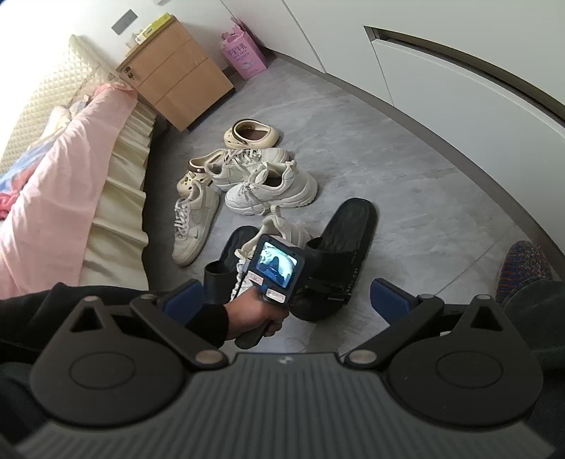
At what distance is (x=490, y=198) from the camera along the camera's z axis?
1.405ft

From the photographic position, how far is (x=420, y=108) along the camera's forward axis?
429 mm

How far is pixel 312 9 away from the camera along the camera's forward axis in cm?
47.9

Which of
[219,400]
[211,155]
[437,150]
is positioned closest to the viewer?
[219,400]

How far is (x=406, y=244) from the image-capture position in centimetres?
50.2

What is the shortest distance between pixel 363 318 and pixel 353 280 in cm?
8.2

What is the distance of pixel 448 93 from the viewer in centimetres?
31.5

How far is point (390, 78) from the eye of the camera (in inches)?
17.63

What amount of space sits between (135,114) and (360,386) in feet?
5.074

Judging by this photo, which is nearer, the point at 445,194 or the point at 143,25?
the point at 445,194

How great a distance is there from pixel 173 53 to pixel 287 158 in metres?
0.896

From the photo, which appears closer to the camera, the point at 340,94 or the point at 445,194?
the point at 445,194

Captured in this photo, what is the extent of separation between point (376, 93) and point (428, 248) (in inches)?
15.05

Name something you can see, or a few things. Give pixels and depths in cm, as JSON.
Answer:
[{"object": "wooden nightstand", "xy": [176, 81], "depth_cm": 115.7}, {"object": "pink bag", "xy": [243, 53], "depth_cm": 125.0}, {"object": "beige low sneaker", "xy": [194, 222], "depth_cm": 80.2}, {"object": "pink blanket", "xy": [71, 177], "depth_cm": 61.9}]

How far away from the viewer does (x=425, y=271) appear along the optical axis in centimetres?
45.5

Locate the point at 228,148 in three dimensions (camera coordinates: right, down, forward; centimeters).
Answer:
(-23.6, -29.5, 105.9)

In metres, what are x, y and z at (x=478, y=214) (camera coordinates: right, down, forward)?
(0.404, -0.007, 0.439)

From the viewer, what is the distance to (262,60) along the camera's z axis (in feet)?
4.330
